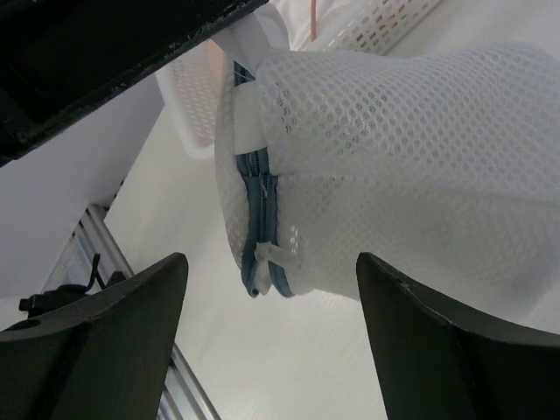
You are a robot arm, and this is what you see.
Can you tell how much farther the camera is from the bag at (402, 166) than from pixel (106, 75)? Use a full sentence.
The depth gap between pixel (106, 75) and the farther bag at (402, 166) is 0.056 m.
Need depth of pixel (442, 34) from the camera. Tell me briefly.
Looking through the camera, pixel (442, 34) is about 0.320 m away.
Are the camera and pixel (388, 164) less than 0.057 m apart?
No
What distance is there between pixel (103, 340) and the bag at (402, 166)? Tell me briefly.
Pixel (103, 340) and the bag at (402, 166) are 0.120 m apart.
Is pixel (323, 28) nearer than 0.2 m to the camera or not?
No
How far is pixel (136, 216) from where the picture was taken? Tell me briefly.
From the lens, pixel (136, 216) is about 0.571 m away.
How long would a straight line from pixel (323, 28) to pixel (106, 75) be? Use a full sentence.
Measured point to point, pixel (323, 28) and pixel (106, 75) are 0.258 m apart.
